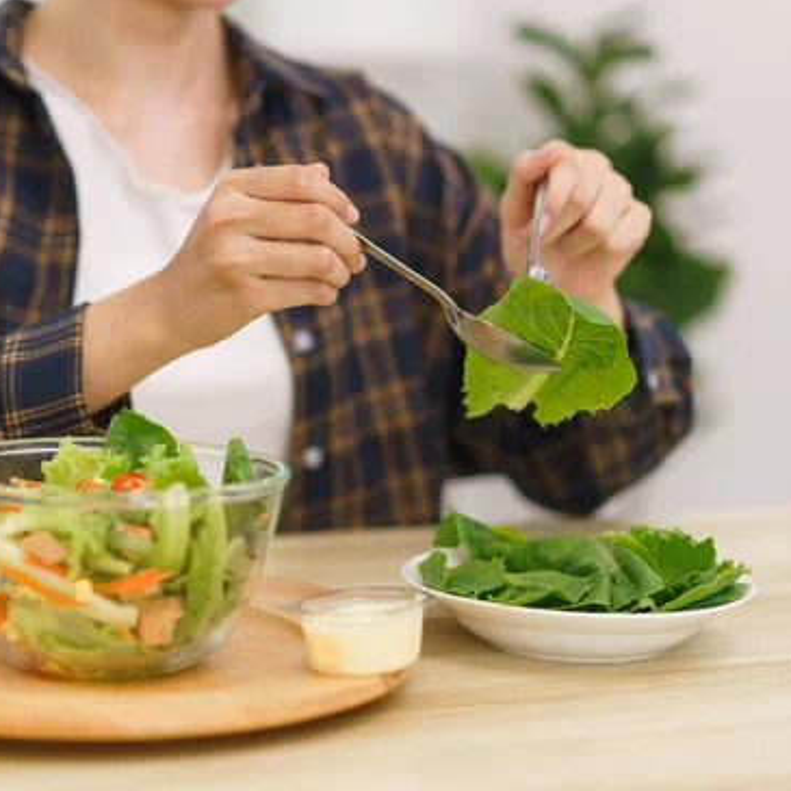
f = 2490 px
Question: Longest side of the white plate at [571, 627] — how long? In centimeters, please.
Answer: ~20.2 cm

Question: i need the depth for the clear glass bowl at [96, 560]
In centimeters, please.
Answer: ~133.1 cm

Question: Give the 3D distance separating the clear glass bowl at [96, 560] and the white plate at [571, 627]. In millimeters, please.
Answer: ~313 mm

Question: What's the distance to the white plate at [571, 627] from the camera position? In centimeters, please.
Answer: ~147.4 cm

